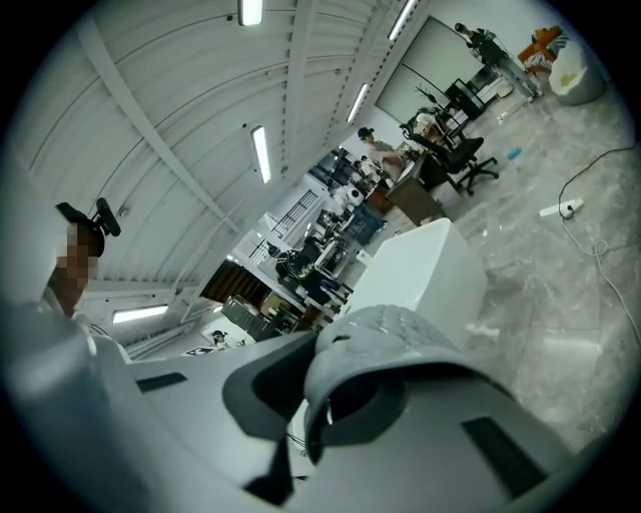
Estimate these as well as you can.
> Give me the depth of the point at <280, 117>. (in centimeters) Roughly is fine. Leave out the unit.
199
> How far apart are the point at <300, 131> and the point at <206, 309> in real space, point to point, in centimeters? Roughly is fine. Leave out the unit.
510
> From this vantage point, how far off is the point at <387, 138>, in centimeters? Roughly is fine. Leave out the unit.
432
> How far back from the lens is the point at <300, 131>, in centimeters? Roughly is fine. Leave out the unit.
277
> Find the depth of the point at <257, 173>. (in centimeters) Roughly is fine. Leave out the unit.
266
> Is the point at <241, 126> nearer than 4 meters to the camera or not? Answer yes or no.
Yes
